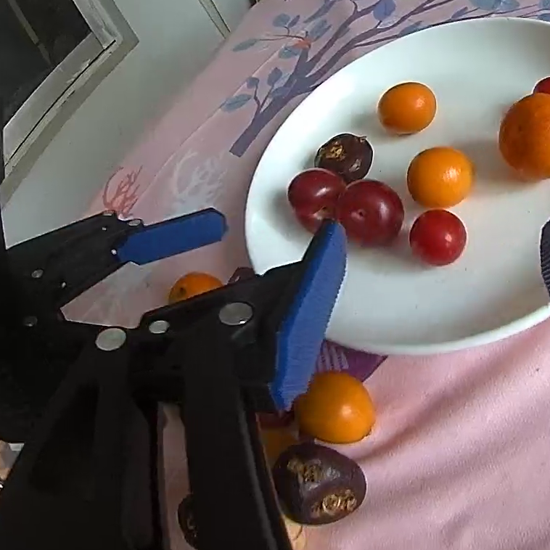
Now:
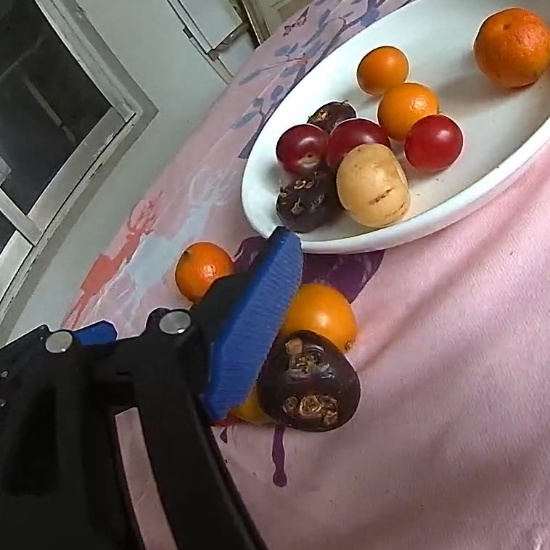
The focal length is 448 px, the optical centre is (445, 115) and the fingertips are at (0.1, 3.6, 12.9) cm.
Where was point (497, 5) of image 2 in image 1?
[538, 63]
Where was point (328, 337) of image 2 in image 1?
[330, 443]
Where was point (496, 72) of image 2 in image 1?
[521, 156]
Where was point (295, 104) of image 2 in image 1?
[304, 121]
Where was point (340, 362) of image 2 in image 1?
[344, 464]
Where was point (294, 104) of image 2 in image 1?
[303, 120]
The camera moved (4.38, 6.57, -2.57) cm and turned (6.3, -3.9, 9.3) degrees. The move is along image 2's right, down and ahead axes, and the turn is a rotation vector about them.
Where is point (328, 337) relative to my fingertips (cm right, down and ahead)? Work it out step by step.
In image 1: (330, 443)
Lens distortion: too large to triangulate
Depth by eye ≈ 17.2 cm
Right of the camera ≈ -5.1 cm
Down from the camera ≈ 9.6 cm
Offset = (right, down, depth) - fingertips = (-5.1, 9.6, 17.2) - (0.1, 3.6, 12.9) = (-5.2, 6.0, 4.3) cm
Between the fingers? no
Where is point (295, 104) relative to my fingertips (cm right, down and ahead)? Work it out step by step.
In image 1: (304, 121)
Lens distortion: small
Corrected for the turn = (304, 121) rotated by (-6.3, 3.9, -9.3) degrees = (342, 190)
Shift in y = 190 - 104 = 86 px
Pixels from centre = 190 - 115 = 75 px
Depth = (focal length * move down - pixels from centre * move ahead) / shift = (448 * 6.57 - 75 * (-2.57)) / 86 = (2943.36 - (-192.75)) / 86 = 3136.11 / 86 = 36.5 cm
Right of the camera ≈ -12.7 cm
Down from the camera ≈ -0.9 cm
Offset = (right, down, depth) - fingertips = (-12.7, -0.9, 36.5) - (0.1, 3.6, 12.9) = (-12.8, -4.5, 23.6) cm
Between the fingers? no
